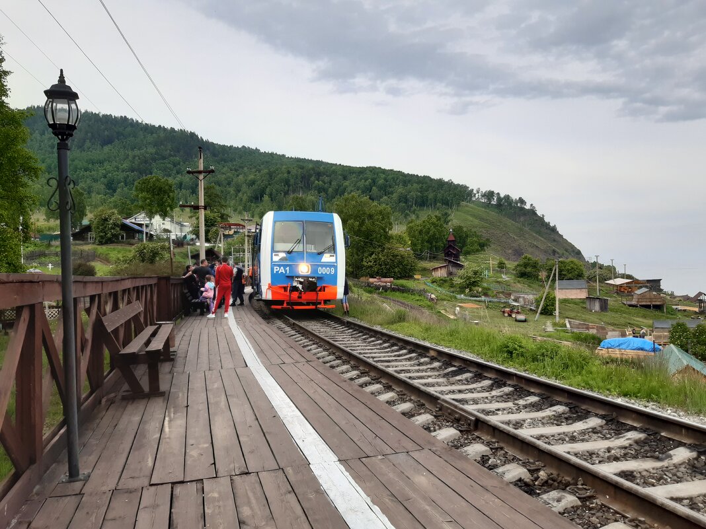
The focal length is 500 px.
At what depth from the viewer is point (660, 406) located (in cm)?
510

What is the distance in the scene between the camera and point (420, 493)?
120 inches

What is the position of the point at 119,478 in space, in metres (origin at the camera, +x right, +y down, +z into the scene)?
(-1.55, 1.42, 3.33)

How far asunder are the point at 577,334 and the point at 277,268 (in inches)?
1255

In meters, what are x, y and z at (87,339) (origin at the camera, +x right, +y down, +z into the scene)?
(-2.43, 0.69, 4.58)

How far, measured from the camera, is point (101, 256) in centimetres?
7181

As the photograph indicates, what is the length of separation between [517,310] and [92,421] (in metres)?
57.2

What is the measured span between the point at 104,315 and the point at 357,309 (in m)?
10.7

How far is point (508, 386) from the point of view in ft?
19.4

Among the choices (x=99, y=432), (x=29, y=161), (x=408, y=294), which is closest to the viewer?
(x=99, y=432)

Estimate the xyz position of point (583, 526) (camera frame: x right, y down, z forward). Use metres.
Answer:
(1.24, 1.41, 2.69)

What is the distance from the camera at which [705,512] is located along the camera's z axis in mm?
2807

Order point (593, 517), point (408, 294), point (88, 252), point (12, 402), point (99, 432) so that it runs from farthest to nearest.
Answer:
point (88, 252) → point (408, 294) → point (99, 432) → point (12, 402) → point (593, 517)

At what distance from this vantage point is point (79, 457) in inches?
146

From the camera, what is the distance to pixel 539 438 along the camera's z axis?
416cm

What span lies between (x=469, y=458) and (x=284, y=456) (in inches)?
52.5

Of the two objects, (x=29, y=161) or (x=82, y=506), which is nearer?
(x=82, y=506)

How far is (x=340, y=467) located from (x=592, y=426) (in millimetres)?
2350

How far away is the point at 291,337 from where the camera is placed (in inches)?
437

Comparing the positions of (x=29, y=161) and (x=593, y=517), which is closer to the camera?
(x=593, y=517)

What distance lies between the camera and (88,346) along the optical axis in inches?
180

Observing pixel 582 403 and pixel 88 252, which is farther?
pixel 88 252

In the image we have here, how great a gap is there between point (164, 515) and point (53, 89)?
2.79 meters
